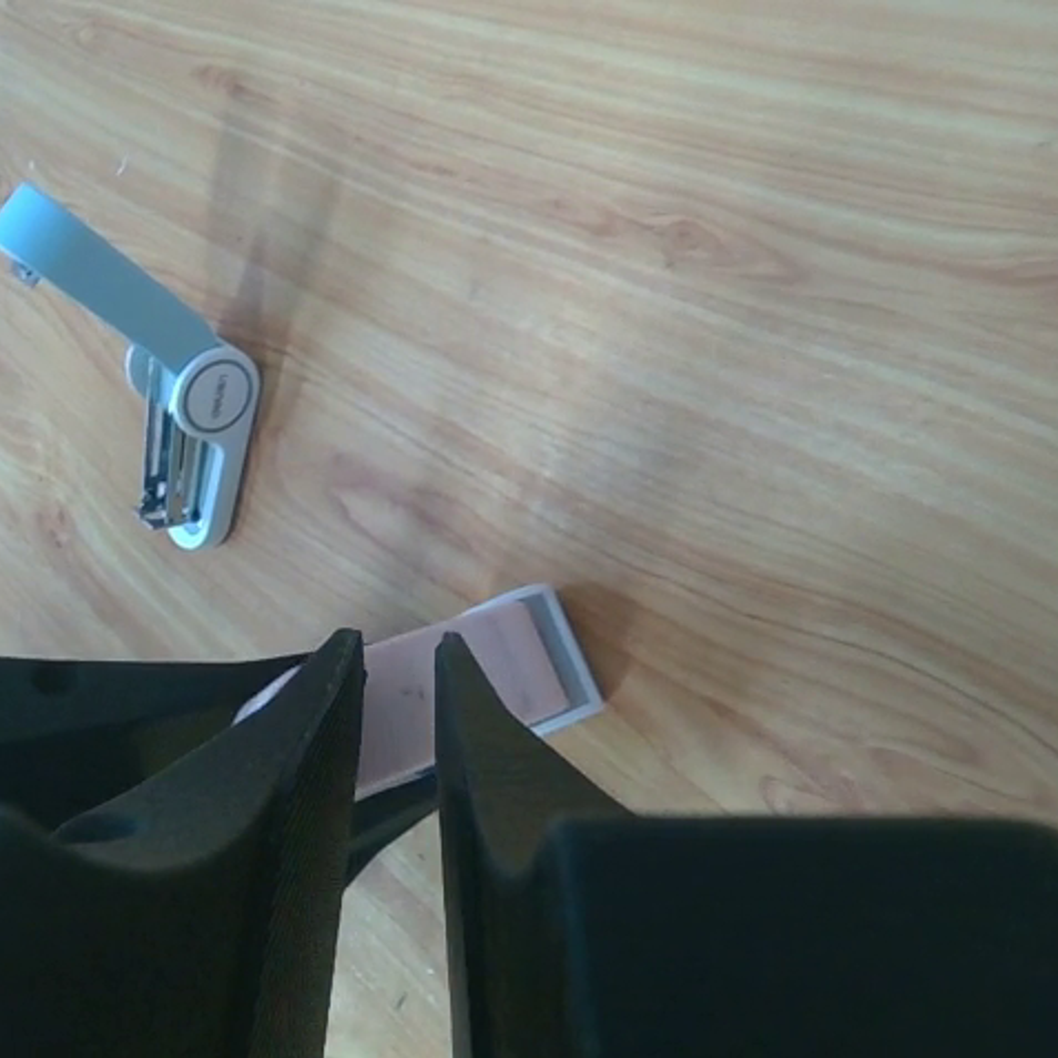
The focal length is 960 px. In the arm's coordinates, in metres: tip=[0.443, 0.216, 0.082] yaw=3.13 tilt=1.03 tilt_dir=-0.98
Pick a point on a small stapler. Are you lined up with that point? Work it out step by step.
Small stapler: at (191, 375)
Where the gripper would land if it went straight down: (607, 606)
Gap right in the image ≈ -0.109 m
Gap up in the image ≈ 0.050 m
Image right, in the arm's axes = (cos(yaw), sin(yaw)) = (cos(3.13), sin(3.13)) = (-1.000, 0.012)
Image up, in the arm's axes = (-sin(yaw), cos(yaw)) = (-0.012, -1.000)
Move = gap right × image right + gap up × image up = -0.109 × (-1.000, 0.012) + 0.050 × (-0.012, -1.000) = (0.108, -0.051) m
Goal = tip + move = (0.443, 0.216) + (0.108, -0.051) = (0.551, 0.165) m
Length of the move = √(0.108² + (-0.051)²) = 0.119 m
Lined up (within 0.02 m)? 0.119 ≥ 0.02, so no
